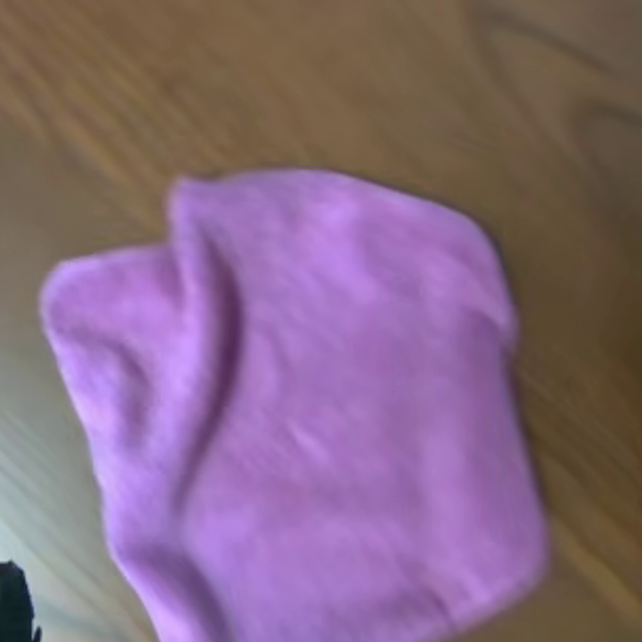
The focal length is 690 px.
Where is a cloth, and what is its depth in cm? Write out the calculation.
Pixel: (287, 342)
Edges: (102, 491), (506, 372)
Span in the image = √((506 − 102)² + (491 − 372)²) = 421 px
Real span ≈ 23.4 cm
Depth = focal length × real span ÷ span in the image = 690 × 23.4 ÷ 421 = 38.4 cm
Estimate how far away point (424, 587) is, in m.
0.399
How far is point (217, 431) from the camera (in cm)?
38.3
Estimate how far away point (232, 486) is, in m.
0.383
